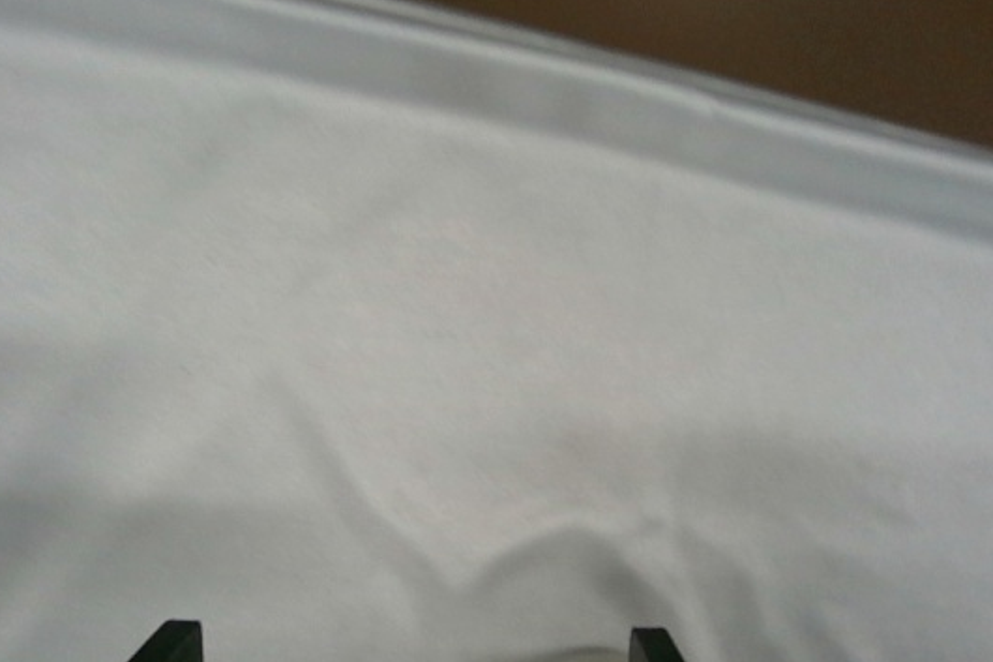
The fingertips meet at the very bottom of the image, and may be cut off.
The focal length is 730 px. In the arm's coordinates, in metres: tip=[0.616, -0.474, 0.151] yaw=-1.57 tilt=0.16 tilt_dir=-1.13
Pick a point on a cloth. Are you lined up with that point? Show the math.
Cloth: pixel (426, 349)
Where the gripper would land: (388, 524)
Offset right in the image ~ 0.017 m
Offset up in the image ~ 0.074 m
Image right, in the arm's axes = (cos(yaw), sin(yaw)) = (cos(-1.57), sin(-1.57)) = (0.001, -1.000)
Image up, in the arm's axes = (-sin(yaw), cos(yaw)) = (1.000, 0.001)
Move = offset right * image right + offset up * image up = 0.017 * (0.001, -1.000) + 0.074 * (1.000, 0.001) = (0.074, -0.017) m
Target = tip + move = (0.616, -0.474) + (0.074, -0.017) = (0.690, -0.491) m
Distance to move = sqrt(0.074**2 + (-0.017)**2) = 0.076 m
Lined up (within 0.02 m)? 0.076 >= 0.02, so no
